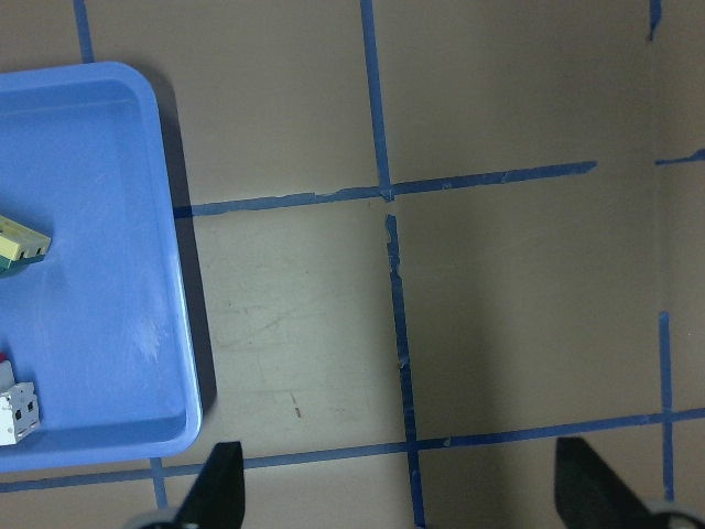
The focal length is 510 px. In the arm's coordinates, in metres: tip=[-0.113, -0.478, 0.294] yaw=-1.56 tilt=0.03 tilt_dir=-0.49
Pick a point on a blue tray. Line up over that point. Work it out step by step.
Blue tray: pixel (181, 330)
Spot straight below the gripper: (367, 302)
Gap right in the image ≈ -0.157 m
Gap up in the image ≈ -0.015 m
Image right, in the arm's axes = (cos(yaw), sin(yaw)) = (cos(-1.56), sin(-1.56)) = (0.011, -1.000)
Image up, in the arm's axes = (-sin(yaw), cos(yaw)) = (1.000, 0.011)
Move = gap right · image right + gap up · image up = -0.157 · (0.011, -1.000) + (-0.015) · (1.000, 0.011) = (-0.017, 0.157) m
Target = tip + move = (-0.113, -0.478) + (-0.017, 0.157) = (-0.130, -0.321) m
Distance to move = √((-0.017)² + 0.157²) = 0.158 m
Already lined up (within 0.02 m)? 0.158 ≥ 0.02, so no
